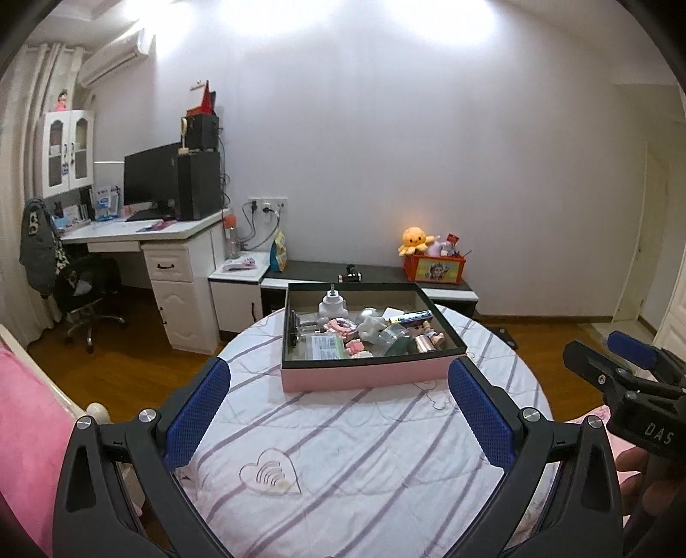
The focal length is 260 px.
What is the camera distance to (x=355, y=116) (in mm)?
1285

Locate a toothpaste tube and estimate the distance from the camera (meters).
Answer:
(410,318), 0.456 meters

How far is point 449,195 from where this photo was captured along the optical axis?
144.4 cm

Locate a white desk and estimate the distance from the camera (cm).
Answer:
(172, 241), 106.9 cm

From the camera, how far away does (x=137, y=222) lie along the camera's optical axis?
127.2cm

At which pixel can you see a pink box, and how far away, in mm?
[365,376], 354 mm

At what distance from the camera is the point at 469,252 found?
158.3 cm

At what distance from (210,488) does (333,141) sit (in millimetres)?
1550

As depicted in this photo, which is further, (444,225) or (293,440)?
(444,225)

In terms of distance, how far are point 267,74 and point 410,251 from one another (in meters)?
1.366

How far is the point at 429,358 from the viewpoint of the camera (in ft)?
1.185

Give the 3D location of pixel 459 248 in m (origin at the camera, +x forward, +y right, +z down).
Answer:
(1.578, 0.799, -0.221)

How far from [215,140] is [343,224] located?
922 mm

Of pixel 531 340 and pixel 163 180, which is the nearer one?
pixel 163 180

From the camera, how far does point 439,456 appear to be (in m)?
0.254

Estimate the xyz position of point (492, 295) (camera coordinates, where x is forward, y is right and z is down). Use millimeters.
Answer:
(1700, 1142, 99)

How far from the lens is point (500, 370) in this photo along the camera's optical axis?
0.386 metres

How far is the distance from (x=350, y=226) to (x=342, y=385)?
1.293m

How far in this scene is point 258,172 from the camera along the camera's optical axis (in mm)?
1436

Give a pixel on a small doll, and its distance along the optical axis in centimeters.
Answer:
[429,333], 42.8 centimeters

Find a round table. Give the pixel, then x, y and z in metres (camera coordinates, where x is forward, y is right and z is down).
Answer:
(343,451), at (0.266, 0.008, 0.199)

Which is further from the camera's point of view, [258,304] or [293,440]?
[258,304]

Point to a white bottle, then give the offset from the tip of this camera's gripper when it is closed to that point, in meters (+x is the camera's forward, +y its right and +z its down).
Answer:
[332,304], offset (0.362, -0.007, 0.006)
